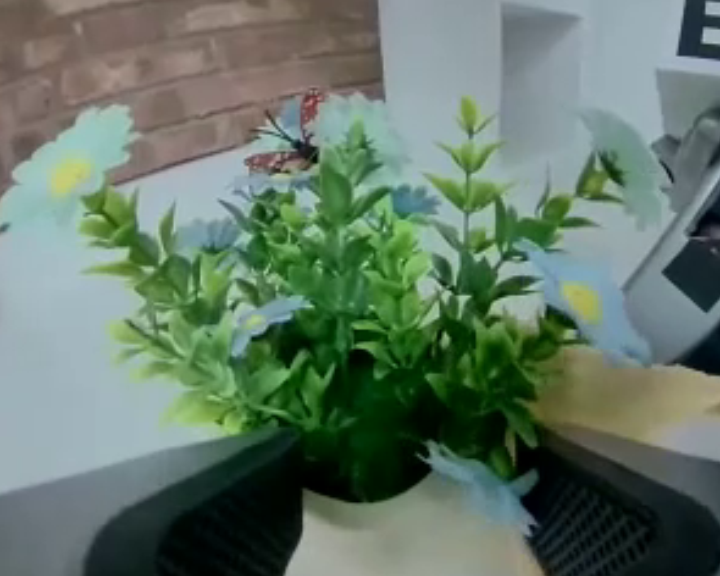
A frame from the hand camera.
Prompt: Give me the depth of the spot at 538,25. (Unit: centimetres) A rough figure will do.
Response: That's 53 cm.

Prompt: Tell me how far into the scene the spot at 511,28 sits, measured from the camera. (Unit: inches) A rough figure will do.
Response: The camera is 23 in from the spot at 511,28.

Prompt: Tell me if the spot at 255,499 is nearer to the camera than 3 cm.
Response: No

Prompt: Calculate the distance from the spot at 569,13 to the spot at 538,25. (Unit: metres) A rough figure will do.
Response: 0.10 m or so.

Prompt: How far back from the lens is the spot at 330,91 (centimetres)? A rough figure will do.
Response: That's 61 cm.

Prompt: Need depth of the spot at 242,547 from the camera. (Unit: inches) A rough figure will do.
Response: Around 3 in.

